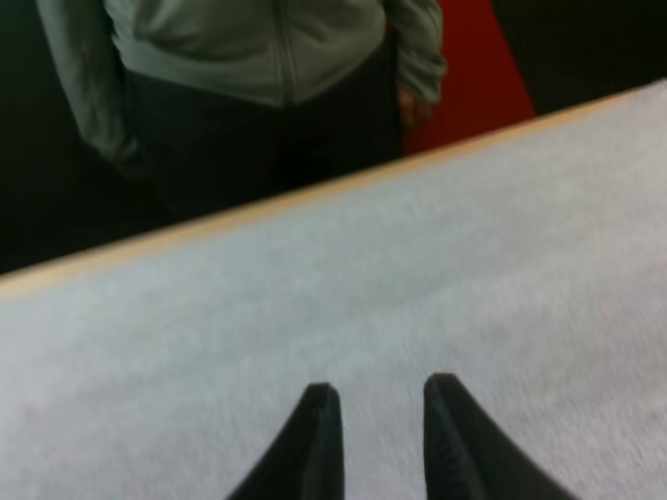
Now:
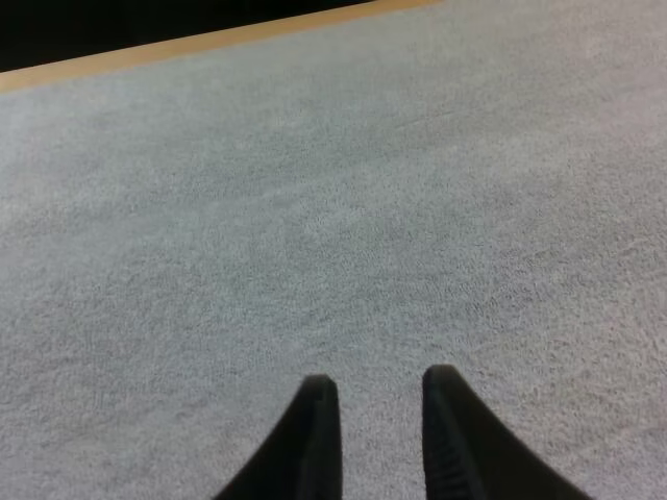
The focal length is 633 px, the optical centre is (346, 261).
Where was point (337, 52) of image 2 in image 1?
[346, 218]
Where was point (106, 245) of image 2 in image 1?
[158, 403]
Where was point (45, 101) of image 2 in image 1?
[102, 283]
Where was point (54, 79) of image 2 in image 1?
[110, 263]
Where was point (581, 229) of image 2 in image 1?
[567, 355]
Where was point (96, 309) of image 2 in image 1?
[151, 461]
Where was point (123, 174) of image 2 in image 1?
[170, 340]
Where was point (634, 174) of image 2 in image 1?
[610, 301]
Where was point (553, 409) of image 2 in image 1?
out of view
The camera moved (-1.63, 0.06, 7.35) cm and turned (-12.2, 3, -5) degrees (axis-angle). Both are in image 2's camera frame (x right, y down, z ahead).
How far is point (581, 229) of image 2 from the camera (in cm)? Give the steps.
In image 1: (567, 355)
Lens distortion: small
Corrected for the turn = (567, 355) rotated by (12.2, -3, 5) degrees = (525, 236)
Disparity in x = 525 − 581 = -56 px
Pixels from centre = 525 − 346 = 179 px
Depth = (focal length × move right − pixels from centre × move ahead) ÷ disparity = (633 × (-1.63) − 179 × 7.35) ÷ (-56) = (-1031.79 − 1315.65) ÷ (-56) = -2347.44 ÷ (-56) = 41.9 cm
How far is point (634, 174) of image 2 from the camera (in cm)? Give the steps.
In image 1: (610, 301)
Lens distortion: small
Corrected for the turn = (610, 301) rotated by (12.2, -3, 5) degrees = (575, 187)
Disparity in x = 575 − 634 = -59 px
Pixels from centre = 575 − 346 = 229 px
Depth = (focal length × move right − pixels from centre × move ahead) ÷ disparity = (633 × (-1.63) − 229 × 7.35) ÷ (-59) = (-1031.79 − 1683.15) ÷ (-59) = -2714.94 ÷ (-59) = 46.0 cm
